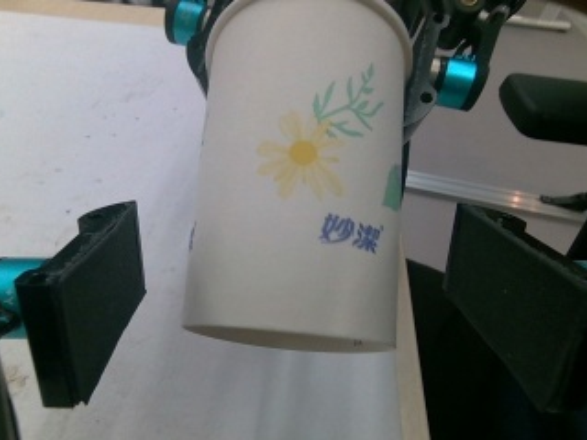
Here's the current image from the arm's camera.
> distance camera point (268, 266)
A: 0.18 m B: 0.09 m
B
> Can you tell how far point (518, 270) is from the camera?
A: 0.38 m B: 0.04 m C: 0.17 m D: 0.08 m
D
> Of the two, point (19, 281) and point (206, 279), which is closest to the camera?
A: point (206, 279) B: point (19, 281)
B
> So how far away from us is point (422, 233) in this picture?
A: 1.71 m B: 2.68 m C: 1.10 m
C
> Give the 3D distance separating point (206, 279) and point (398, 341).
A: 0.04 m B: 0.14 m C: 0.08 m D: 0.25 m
B
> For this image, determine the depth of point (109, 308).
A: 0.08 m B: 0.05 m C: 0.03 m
A
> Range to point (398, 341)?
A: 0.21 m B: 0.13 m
A
